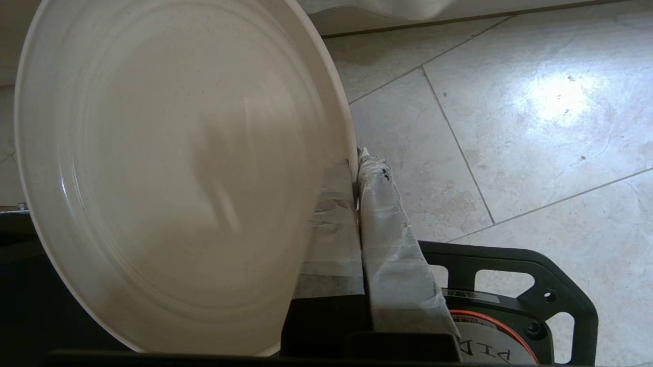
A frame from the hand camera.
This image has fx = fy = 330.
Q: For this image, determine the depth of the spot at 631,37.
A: 51.9 centimetres
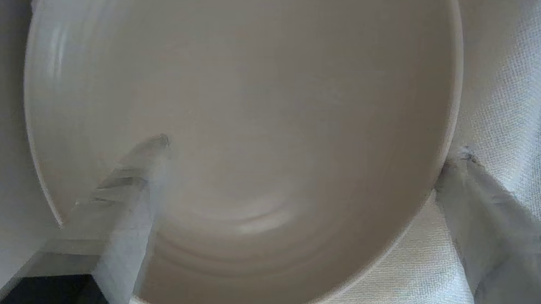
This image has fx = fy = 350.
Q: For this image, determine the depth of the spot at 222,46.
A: 16.6 centimetres
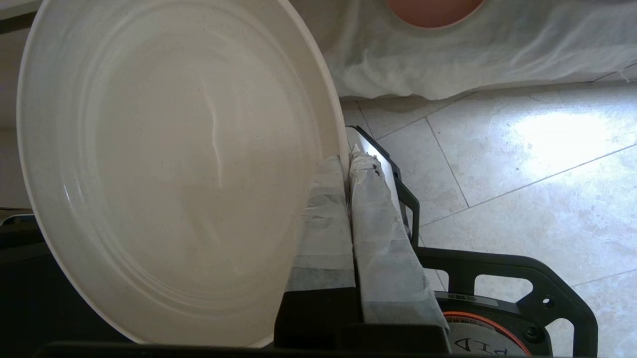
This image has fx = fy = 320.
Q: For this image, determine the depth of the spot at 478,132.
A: 100.9 centimetres
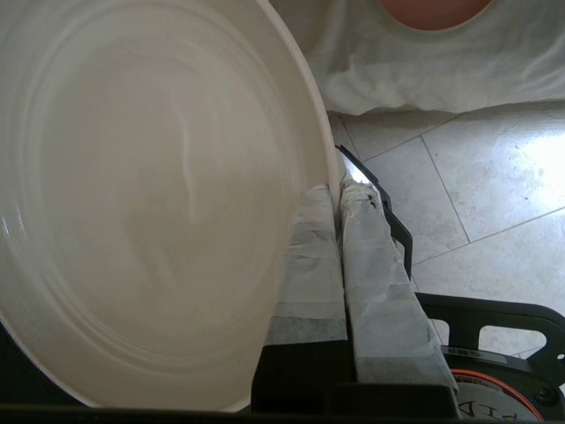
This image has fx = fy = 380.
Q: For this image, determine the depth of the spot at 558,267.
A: 94.4 centimetres
